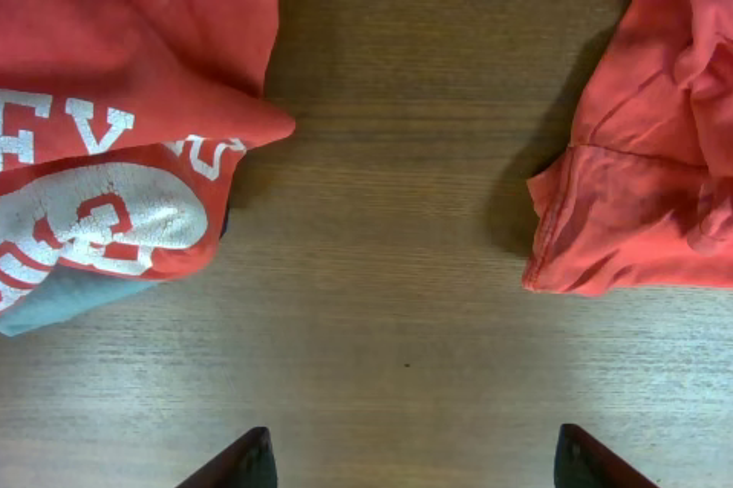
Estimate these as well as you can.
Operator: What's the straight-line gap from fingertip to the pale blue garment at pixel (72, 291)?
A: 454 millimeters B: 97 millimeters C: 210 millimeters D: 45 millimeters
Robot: C
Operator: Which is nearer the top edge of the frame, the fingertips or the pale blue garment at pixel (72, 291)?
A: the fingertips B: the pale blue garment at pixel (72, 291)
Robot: B
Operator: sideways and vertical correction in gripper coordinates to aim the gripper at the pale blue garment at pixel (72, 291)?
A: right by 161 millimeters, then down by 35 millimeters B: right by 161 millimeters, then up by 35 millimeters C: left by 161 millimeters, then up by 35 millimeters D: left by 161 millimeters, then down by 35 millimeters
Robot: D
